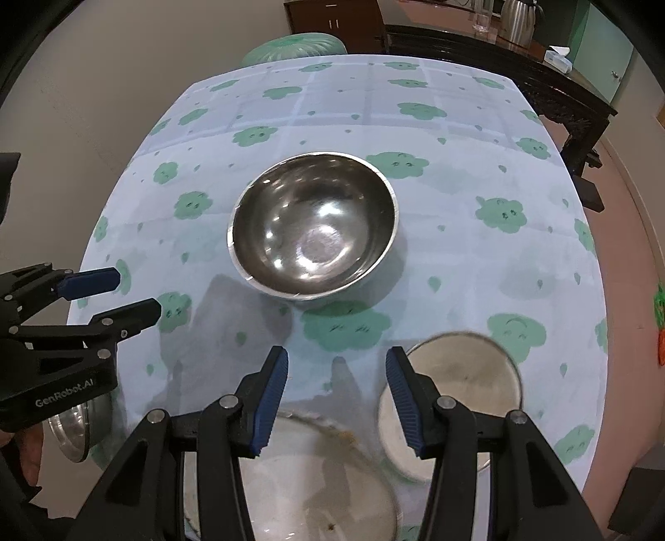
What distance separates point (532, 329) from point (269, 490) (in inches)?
10.84

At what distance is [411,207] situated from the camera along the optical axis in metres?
0.234

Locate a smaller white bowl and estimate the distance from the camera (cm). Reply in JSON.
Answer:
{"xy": [465, 382], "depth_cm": 18.0}

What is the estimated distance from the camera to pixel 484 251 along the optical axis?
0.211 metres

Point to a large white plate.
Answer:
(315,478)

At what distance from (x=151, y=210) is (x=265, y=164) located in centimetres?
18.5

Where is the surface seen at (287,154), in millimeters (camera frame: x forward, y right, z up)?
(277, -57, 160)

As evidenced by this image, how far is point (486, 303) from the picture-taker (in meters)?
0.197

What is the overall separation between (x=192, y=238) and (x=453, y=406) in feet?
0.950

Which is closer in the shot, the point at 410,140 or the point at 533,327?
the point at 533,327

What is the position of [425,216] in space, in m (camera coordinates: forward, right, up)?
(0.229, 0.088, 0.068)

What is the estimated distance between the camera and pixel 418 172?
246 millimetres

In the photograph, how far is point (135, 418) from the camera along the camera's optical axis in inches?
7.78

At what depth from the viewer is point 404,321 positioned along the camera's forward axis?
0.203 m

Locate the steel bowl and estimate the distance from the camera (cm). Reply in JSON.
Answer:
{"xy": [314, 227], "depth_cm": 21.0}

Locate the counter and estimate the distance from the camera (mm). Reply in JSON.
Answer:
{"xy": [477, 258], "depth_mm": 210}

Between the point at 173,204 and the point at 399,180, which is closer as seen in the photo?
the point at 399,180

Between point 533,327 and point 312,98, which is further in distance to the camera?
point 312,98

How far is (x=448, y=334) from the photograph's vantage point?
0.152 metres

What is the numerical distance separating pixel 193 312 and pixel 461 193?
0.992ft

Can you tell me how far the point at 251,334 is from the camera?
215 millimetres
